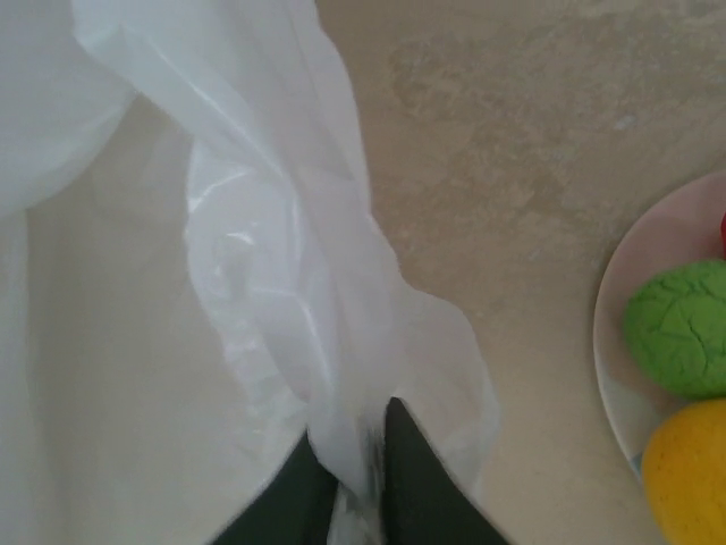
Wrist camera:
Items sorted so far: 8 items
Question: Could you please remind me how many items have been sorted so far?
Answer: So far, 8 items have been sorted.

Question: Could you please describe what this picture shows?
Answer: A dark two-fingered gripper is at a piece of thin, crumpled white plastic above a beige surface, with a plate of colourful rounded items partly visible on the right.

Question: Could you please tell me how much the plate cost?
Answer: Sorry, the photo can't show that.

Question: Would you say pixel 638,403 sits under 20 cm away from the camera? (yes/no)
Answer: no

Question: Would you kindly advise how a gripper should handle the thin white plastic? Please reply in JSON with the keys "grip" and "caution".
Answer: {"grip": "pinch a gathered fold gently but firmly", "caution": "move slowly so it does not tear or snag"}

